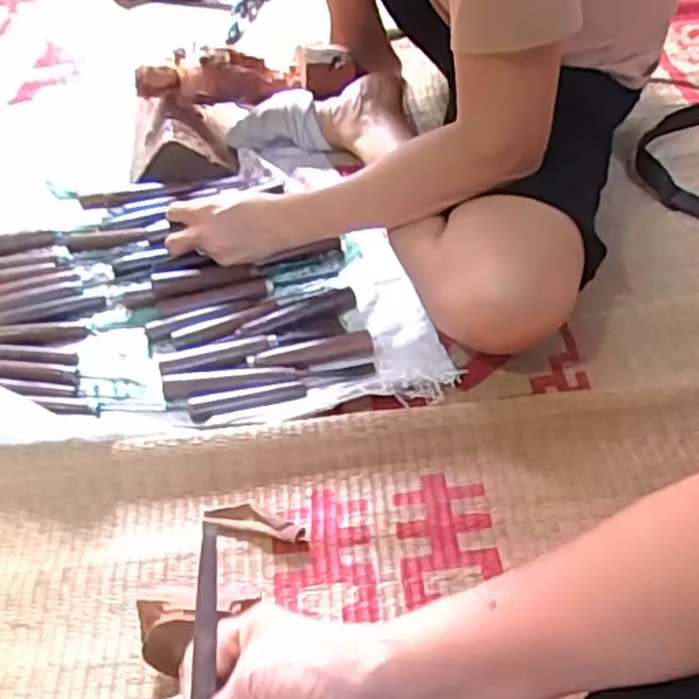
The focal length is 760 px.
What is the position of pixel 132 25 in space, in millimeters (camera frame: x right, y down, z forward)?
(-335, -498, 1134)

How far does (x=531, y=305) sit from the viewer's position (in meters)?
0.619

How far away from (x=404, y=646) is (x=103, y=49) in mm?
1013

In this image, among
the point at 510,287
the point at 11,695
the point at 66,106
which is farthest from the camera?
the point at 66,106

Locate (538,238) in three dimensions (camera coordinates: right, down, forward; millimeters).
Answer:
(156, -92, 630)

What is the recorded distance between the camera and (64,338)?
72.1 cm

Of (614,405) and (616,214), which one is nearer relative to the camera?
(614,405)

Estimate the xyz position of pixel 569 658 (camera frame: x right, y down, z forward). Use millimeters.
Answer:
(104, 145, 377)

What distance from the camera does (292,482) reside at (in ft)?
2.053

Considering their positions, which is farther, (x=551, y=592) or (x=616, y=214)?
(x=616, y=214)

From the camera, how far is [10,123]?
3.144ft

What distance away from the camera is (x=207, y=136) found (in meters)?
0.876

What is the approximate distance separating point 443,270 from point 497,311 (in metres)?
0.054

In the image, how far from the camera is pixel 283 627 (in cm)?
42.6

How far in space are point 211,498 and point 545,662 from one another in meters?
0.318

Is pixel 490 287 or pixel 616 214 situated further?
pixel 616 214

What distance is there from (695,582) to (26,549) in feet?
1.546

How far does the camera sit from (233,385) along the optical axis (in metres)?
0.680

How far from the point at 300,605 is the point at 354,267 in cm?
34.2

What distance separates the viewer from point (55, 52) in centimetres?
109.5

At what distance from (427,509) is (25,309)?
17.11 inches

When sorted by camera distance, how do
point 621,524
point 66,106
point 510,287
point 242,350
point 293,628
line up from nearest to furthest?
point 621,524 < point 293,628 < point 510,287 < point 242,350 < point 66,106

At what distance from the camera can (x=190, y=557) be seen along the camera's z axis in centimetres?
58.6
